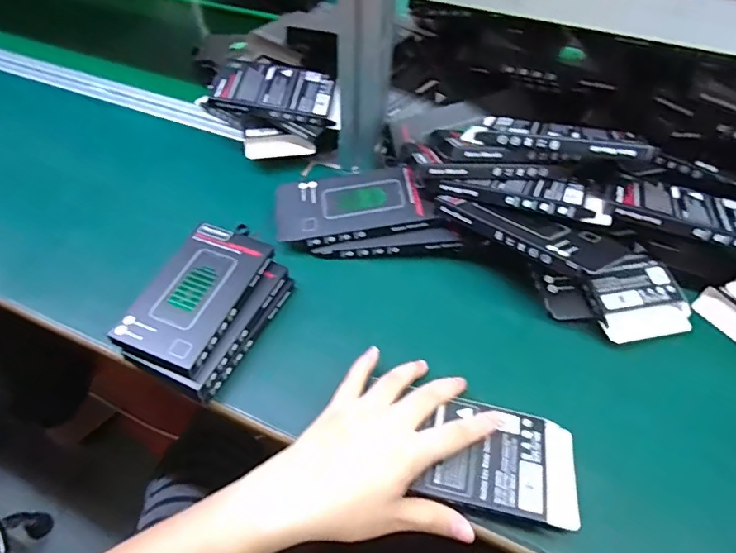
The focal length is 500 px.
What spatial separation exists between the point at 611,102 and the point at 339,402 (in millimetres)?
411

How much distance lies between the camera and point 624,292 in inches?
17.36

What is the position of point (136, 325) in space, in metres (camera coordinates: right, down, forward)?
(-0.183, 0.039, 0.388)

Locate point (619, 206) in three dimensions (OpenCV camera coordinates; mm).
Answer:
(212, -60, 441)

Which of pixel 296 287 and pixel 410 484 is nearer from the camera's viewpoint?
pixel 410 484

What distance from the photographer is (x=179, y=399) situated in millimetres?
999

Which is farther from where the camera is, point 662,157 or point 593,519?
point 662,157

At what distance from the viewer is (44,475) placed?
943 mm

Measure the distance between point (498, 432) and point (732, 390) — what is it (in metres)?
0.20

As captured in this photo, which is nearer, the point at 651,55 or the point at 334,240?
the point at 334,240

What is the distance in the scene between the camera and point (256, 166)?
0.56m

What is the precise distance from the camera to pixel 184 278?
1.366ft

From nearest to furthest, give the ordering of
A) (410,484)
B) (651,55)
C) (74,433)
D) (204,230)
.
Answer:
(410,484) → (204,230) → (651,55) → (74,433)

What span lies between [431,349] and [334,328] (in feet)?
0.29

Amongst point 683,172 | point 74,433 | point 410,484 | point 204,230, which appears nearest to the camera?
point 410,484

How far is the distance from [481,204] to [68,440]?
92.9 centimetres

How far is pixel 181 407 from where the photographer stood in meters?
1.00

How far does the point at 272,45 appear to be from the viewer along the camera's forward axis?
24.82 inches

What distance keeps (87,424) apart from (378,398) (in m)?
0.85

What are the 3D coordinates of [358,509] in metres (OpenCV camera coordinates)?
(-0.006, 0.145, 0.314)

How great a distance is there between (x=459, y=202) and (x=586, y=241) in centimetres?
11.0

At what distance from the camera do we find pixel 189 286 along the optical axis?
0.41 m

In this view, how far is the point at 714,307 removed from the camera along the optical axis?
0.46m
